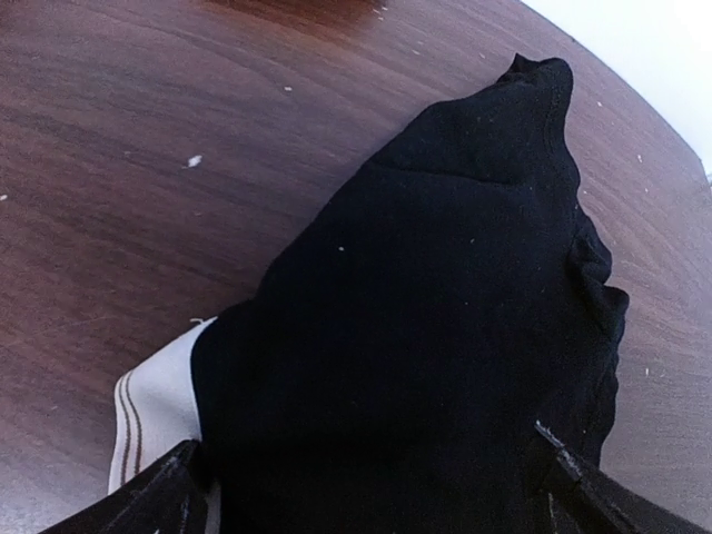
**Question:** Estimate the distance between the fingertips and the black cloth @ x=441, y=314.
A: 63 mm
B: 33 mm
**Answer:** A

